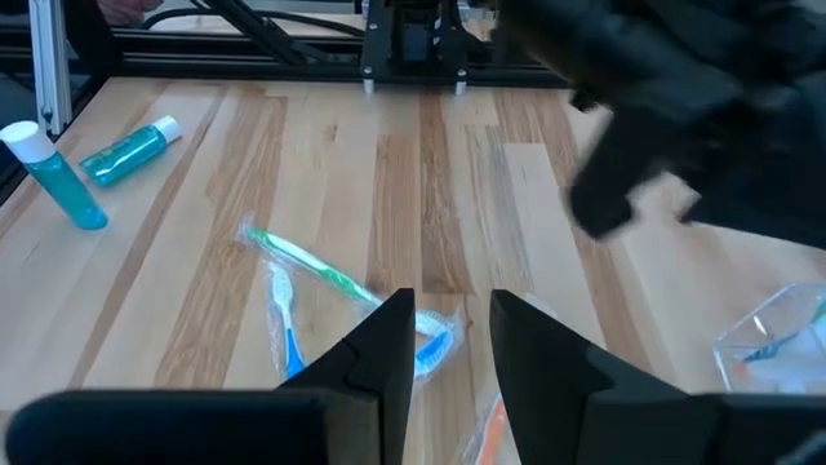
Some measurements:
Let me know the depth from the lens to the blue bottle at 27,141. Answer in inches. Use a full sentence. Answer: Along the camera's viewing axis, the blue bottle at 27,141 is 11.2 in out.
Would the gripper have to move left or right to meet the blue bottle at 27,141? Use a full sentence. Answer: For alignment with the blue bottle at 27,141, the direction of travel is left.
